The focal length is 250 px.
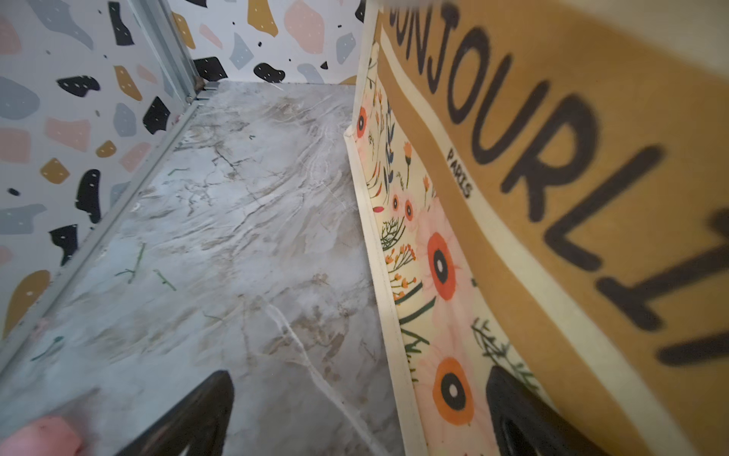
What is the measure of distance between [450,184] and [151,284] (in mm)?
223

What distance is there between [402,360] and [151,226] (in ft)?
0.78

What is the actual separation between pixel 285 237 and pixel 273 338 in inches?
3.12

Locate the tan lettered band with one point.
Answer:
(551, 197)

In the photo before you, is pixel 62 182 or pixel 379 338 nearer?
pixel 379 338

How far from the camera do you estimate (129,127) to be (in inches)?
12.82

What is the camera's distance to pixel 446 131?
0.11 meters

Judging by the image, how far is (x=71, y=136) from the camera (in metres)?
0.26

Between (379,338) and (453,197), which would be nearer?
(453,197)

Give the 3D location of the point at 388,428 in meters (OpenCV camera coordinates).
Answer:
(0.016, 0.101, 0.144)

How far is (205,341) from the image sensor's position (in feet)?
0.56

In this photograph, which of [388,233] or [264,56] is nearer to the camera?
[388,233]

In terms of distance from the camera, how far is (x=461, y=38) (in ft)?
0.30

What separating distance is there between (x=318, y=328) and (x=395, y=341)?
53mm

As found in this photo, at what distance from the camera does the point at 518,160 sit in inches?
2.86

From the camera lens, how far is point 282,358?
165 millimetres

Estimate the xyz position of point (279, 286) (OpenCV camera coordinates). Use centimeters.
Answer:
(-6.1, 3.5, 19.4)

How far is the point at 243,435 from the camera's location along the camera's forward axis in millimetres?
142
